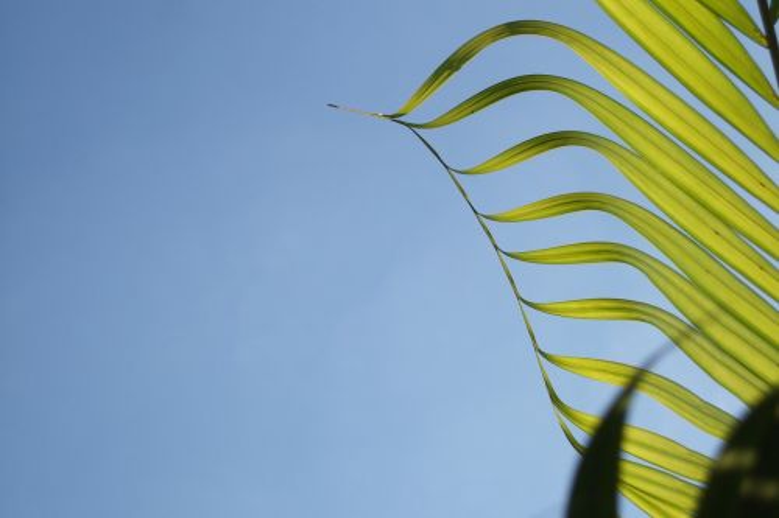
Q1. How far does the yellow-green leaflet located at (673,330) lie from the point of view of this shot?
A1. Approx. 91.0 centimetres

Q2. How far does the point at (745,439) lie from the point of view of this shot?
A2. Approx. 53.0 centimetres

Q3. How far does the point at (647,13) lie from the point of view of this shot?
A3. Approx. 97.4 centimetres

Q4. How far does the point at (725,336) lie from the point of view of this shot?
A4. Approx. 89.6 centimetres

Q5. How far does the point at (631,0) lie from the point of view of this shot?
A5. Approx. 98.0 centimetres

